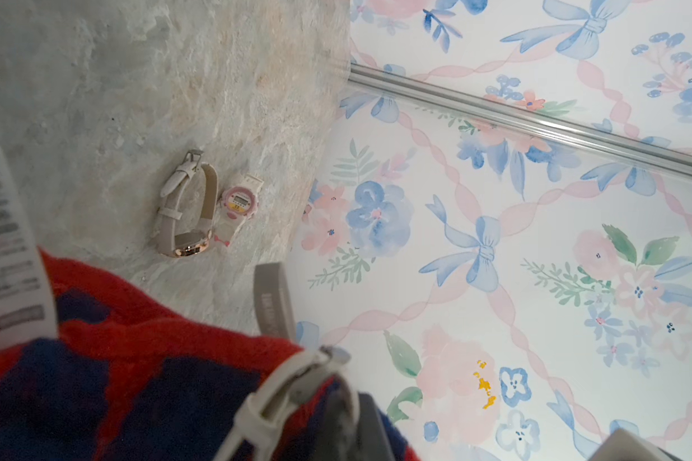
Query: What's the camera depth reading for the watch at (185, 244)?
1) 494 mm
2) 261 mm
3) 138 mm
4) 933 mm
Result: 2)
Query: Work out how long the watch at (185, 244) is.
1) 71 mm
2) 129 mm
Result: 1)
